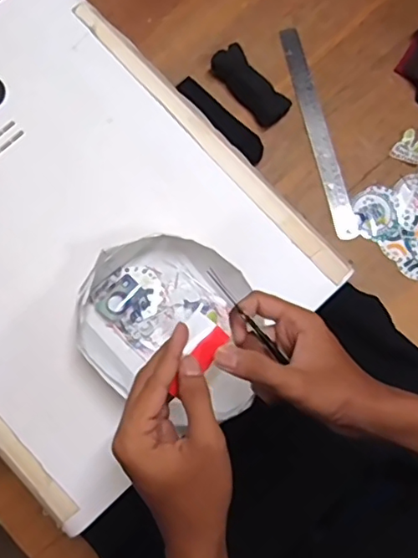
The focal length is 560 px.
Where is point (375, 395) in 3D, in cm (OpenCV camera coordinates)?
(12.4, 8.7, 41.8)

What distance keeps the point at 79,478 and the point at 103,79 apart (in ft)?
1.406

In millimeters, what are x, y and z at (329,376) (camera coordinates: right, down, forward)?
(88, 72, 410)

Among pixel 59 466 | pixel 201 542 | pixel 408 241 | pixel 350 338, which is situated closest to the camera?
pixel 201 542

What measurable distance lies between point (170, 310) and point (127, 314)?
4.5cm

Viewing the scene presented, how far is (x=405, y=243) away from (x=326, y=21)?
35.3cm

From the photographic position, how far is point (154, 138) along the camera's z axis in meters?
0.612

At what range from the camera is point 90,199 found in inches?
23.30

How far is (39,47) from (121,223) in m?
0.230

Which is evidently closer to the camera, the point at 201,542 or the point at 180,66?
the point at 201,542

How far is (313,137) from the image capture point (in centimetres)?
80.6

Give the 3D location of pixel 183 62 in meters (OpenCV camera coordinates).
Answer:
(-0.039, -0.315, 0.835)

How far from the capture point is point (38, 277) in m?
0.575

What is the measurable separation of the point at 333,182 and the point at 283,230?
0.751ft

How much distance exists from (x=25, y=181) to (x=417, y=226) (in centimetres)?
51.5

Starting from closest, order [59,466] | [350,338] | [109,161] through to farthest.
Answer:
1. [59,466]
2. [109,161]
3. [350,338]

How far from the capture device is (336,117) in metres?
0.816

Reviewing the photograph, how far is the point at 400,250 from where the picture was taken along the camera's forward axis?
77.6cm

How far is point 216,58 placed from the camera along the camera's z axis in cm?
80.2

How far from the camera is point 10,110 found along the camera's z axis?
617 mm

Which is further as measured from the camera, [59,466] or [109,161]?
[109,161]

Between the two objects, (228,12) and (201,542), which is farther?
(228,12)

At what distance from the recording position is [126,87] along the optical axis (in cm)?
62.7
